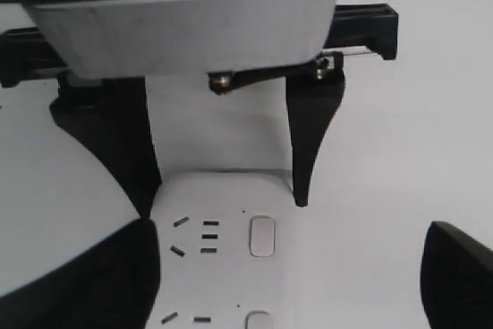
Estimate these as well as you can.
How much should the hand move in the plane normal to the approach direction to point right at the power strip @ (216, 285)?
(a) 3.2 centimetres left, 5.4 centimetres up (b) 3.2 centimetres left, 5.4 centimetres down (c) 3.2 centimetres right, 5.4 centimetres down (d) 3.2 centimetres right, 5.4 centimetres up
(b)
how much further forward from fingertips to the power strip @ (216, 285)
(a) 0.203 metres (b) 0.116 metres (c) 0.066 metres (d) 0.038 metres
(c)
